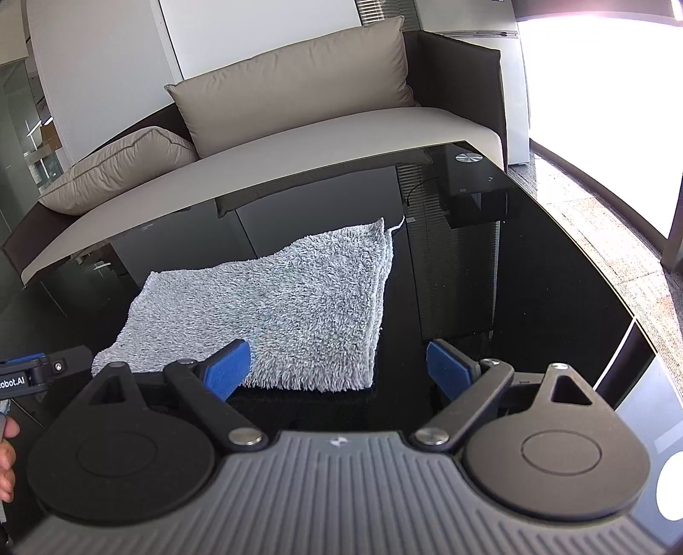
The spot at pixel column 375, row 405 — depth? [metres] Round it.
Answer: 0.16 metres, roughly.
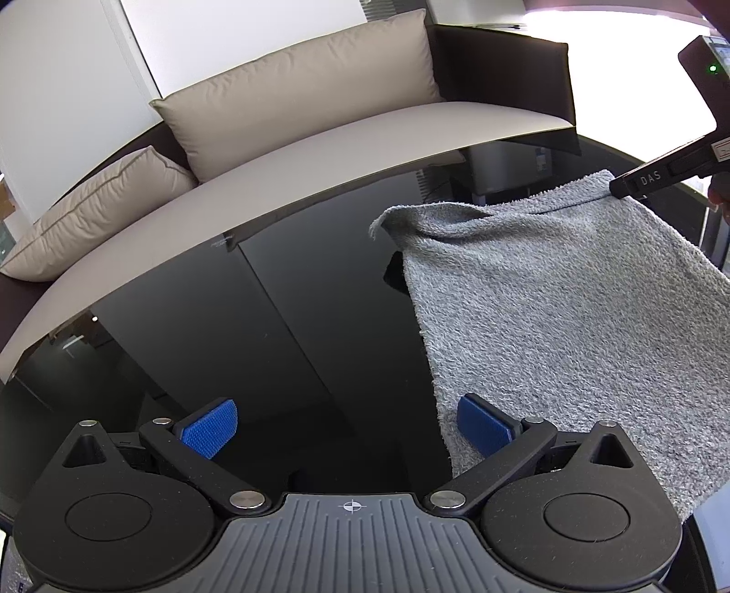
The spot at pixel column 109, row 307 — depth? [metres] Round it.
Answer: 0.44 metres, roughly.
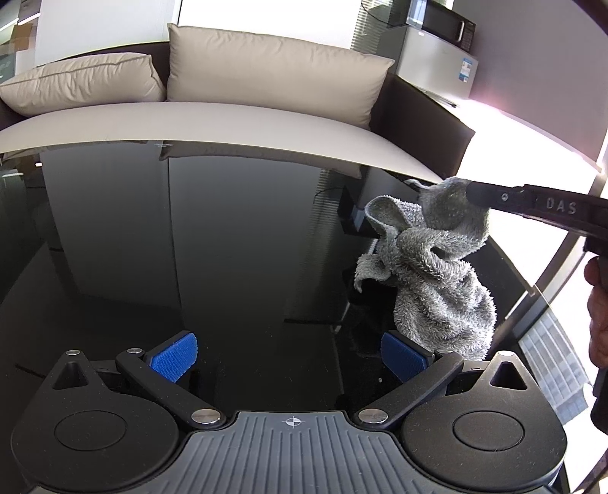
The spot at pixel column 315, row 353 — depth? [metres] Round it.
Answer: 0.19 metres, roughly.
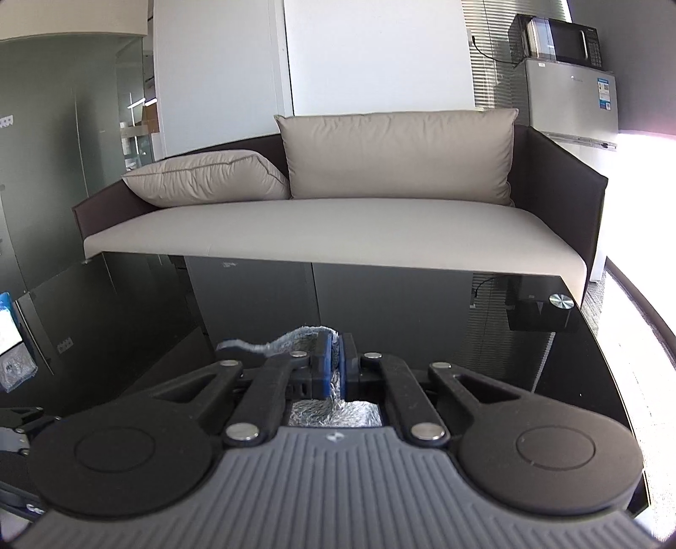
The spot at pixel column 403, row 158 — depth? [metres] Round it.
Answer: 1.11 metres, roughly.
